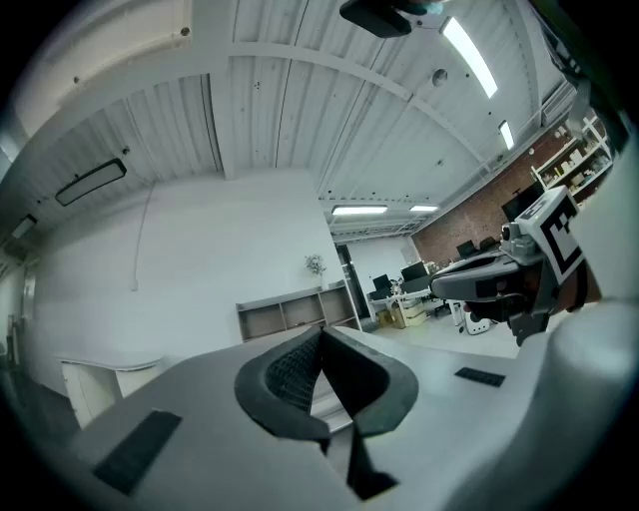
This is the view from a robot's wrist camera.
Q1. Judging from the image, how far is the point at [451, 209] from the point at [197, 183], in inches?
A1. Approximately 277.5 in.

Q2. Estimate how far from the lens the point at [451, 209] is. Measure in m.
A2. Approximately 4.426 m.

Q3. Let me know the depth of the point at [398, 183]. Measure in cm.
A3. Approximately 299.8 cm.

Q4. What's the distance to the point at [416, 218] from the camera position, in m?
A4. Approximately 5.012 m.

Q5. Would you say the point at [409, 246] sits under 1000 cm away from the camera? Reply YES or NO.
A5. YES.

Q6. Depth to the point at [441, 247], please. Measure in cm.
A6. Approximately 491.6 cm.

